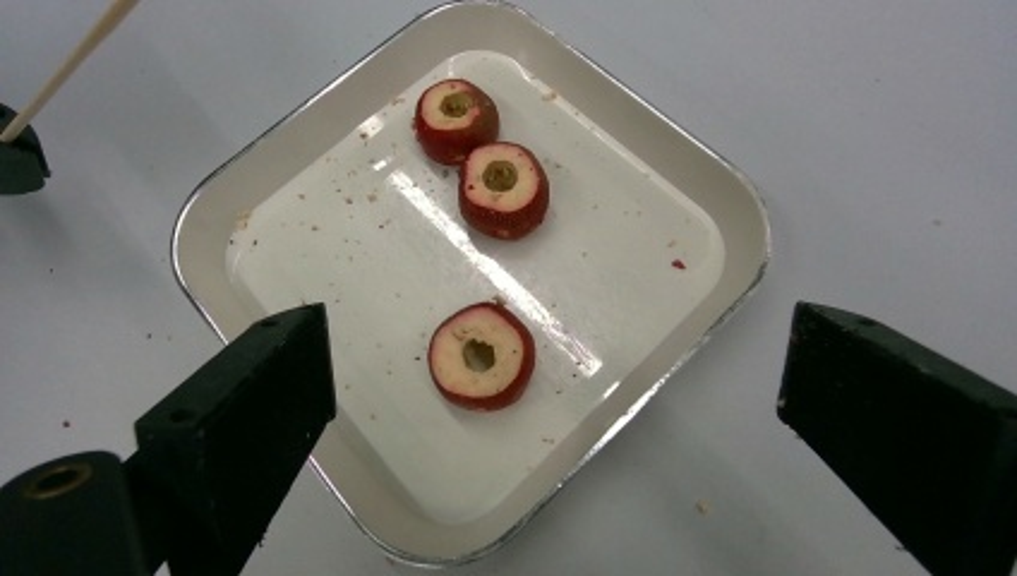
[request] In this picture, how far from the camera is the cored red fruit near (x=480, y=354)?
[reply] 0.148 m.
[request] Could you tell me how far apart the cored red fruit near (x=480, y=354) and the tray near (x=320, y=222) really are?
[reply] 0.081 m.
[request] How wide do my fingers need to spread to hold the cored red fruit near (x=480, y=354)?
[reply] 0.029 m.
